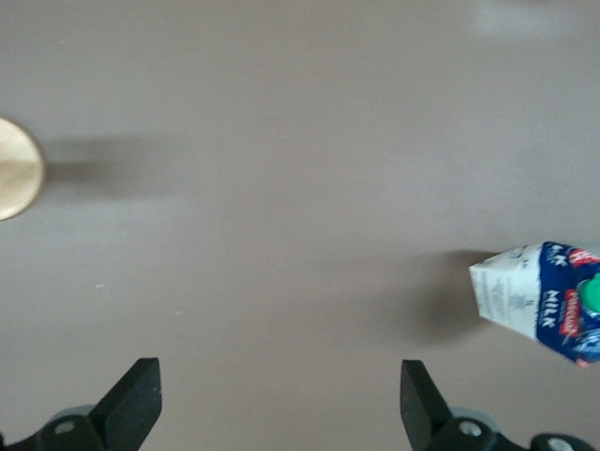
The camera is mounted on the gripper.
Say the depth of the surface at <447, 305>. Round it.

Roughly 55 centimetres

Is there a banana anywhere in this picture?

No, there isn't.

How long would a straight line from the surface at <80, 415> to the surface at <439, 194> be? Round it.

Roughly 51 centimetres

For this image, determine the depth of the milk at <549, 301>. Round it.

Roughly 41 centimetres

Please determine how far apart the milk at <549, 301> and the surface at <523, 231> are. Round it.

Roughly 17 centimetres

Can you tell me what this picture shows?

A robot's gripper fingers are above a plain greyish surface, with a milk carton at the right edge and a round, pale wooden-looking object at the left edge.

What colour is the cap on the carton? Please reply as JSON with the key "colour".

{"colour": "green"}

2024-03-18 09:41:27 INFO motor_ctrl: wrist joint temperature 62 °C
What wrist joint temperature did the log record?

The log recorded a wrist joint temperature of 62 °C.

